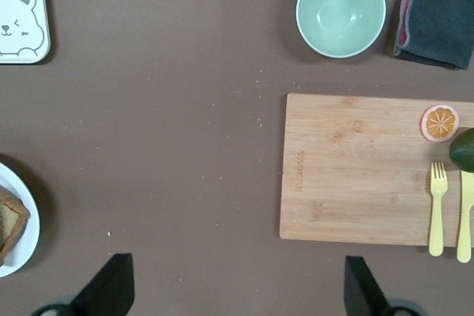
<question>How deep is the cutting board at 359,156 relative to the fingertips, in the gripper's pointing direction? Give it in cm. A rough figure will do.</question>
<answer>39 cm</answer>
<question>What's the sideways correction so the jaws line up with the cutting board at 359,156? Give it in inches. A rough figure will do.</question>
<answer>right 6 in</answer>
